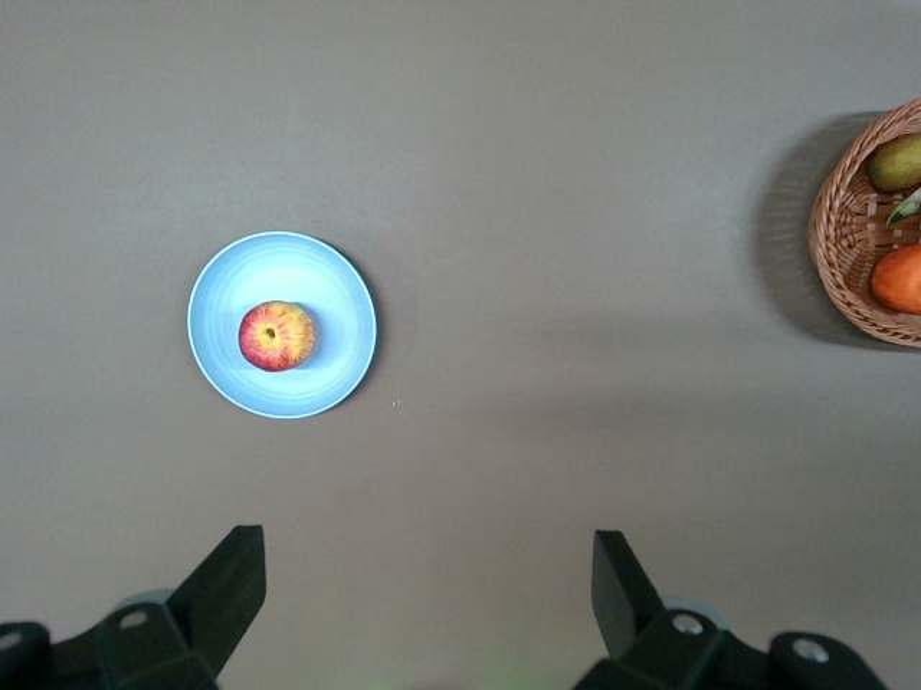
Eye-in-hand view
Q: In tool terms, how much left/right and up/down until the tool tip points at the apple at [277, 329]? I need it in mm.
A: You'd go 176 mm to the left and 49 mm up.
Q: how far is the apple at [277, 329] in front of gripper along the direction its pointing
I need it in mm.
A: 391 mm in the pointing direction.
